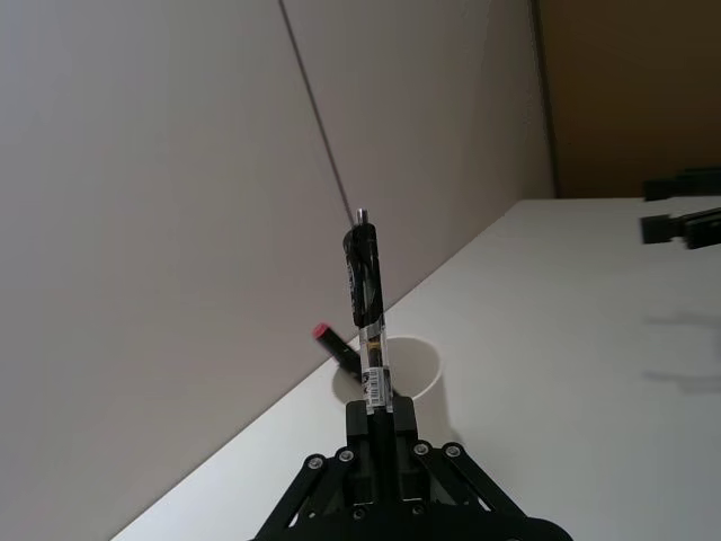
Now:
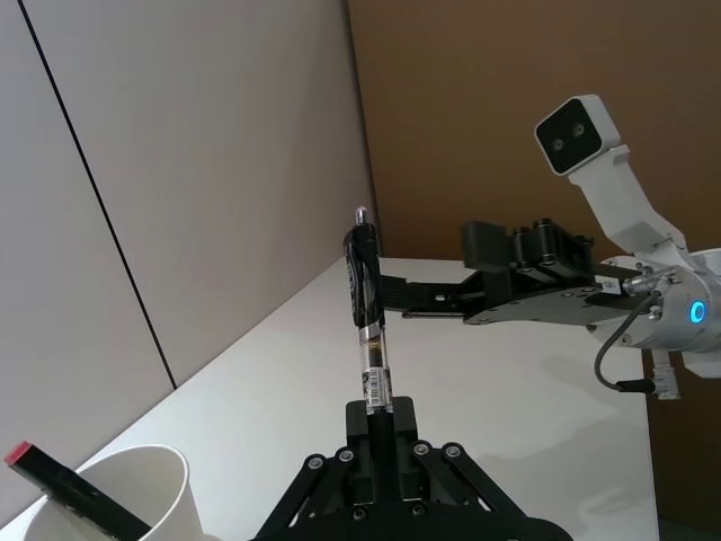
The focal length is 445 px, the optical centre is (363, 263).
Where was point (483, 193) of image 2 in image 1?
[681, 122]
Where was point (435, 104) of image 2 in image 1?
[623, 28]
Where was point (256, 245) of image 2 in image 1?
[440, 188]
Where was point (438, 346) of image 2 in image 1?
[635, 280]
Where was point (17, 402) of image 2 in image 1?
[279, 312]
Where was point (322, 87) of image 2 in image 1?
[497, 28]
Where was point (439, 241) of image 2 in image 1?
[622, 180]
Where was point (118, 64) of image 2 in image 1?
[334, 31]
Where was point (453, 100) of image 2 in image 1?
[647, 21]
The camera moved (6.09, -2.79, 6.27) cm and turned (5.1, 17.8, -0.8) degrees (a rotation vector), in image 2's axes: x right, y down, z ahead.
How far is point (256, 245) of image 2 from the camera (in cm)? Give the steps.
Same point in image 1: (440, 188)
Lens distortion: small
With the camera's turn undone = (440, 188) rotated by (-5.1, -17.8, 0.8) degrees = (301, 229)
Parallax in x = 301 - 256 = 45 px
Pixels from centre = 301 - 363 = -62 px
Depth = (focal length * move right - pixels from centre * move ahead) / parallax = (445 * 6.09 - (-62) * 6.27) / 45 = (2710.05 - (-388.74)) / 45 = 3098.79 / 45 = 68.9 cm
